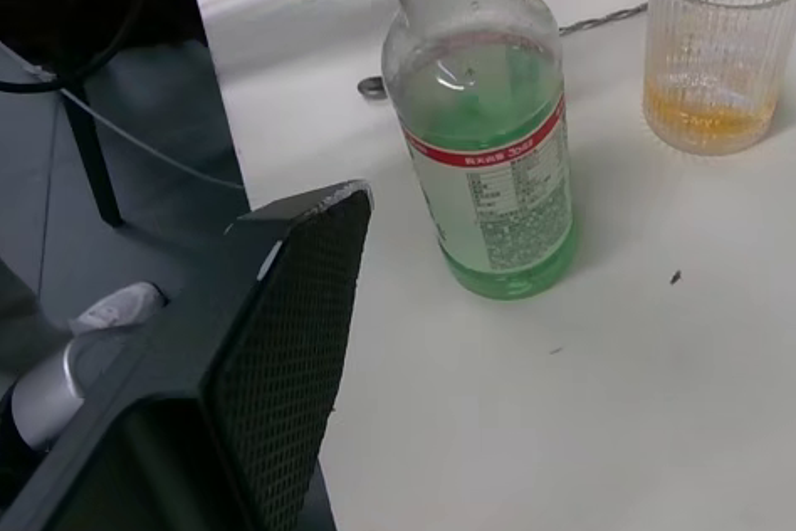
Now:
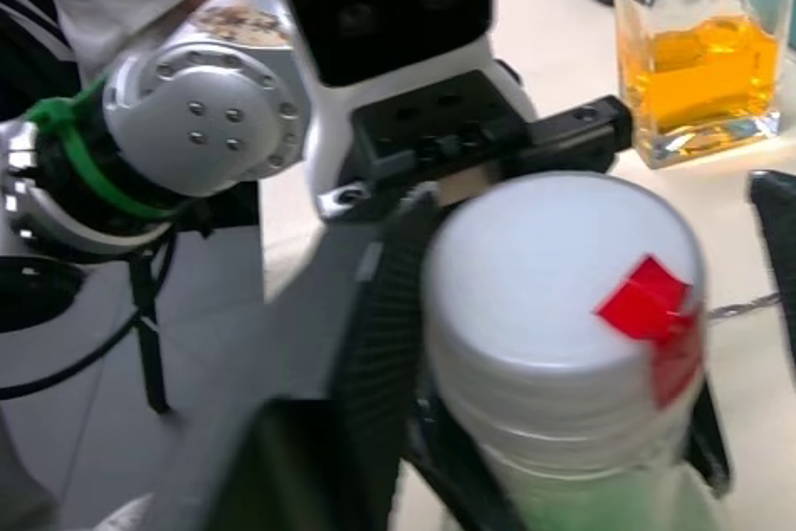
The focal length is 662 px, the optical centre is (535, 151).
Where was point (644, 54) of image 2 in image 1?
out of view
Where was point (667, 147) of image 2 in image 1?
out of view
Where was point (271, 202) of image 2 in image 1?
out of view
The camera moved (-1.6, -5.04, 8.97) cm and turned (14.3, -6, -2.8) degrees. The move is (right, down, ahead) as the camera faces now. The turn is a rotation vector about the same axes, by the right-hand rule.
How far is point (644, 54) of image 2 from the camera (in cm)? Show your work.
Same point in image 1: out of view, so can't triangulate
Depth ≈ 37.3 cm
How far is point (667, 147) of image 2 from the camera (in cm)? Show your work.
Same point in image 1: out of view, so can't triangulate
Depth ≈ 40.7 cm
